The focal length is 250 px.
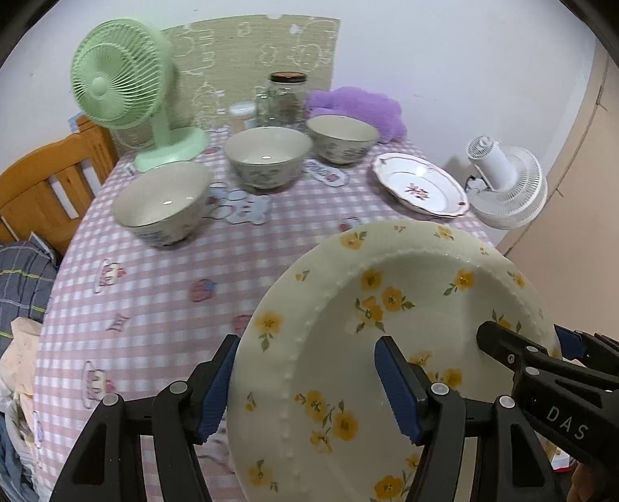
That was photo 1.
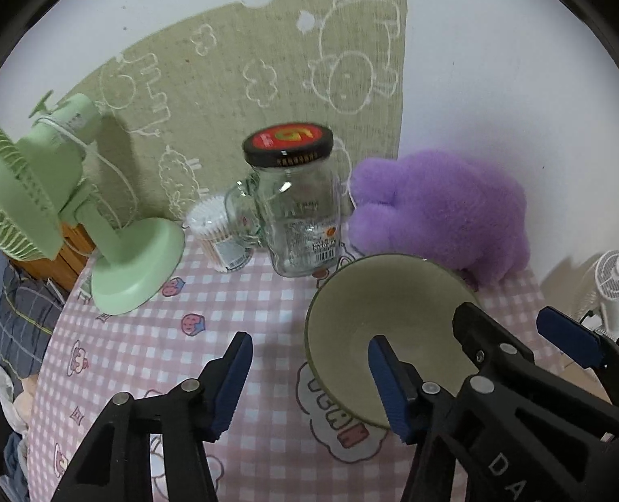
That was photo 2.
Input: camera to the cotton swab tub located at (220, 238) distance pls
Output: 23.6 cm
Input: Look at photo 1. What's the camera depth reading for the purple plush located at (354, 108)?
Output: 46.3 cm
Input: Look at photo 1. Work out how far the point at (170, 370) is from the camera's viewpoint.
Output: 18.8 cm
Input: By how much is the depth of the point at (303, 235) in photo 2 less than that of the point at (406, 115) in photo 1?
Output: 35.4 cm
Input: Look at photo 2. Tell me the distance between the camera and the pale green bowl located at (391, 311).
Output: 17.9 cm
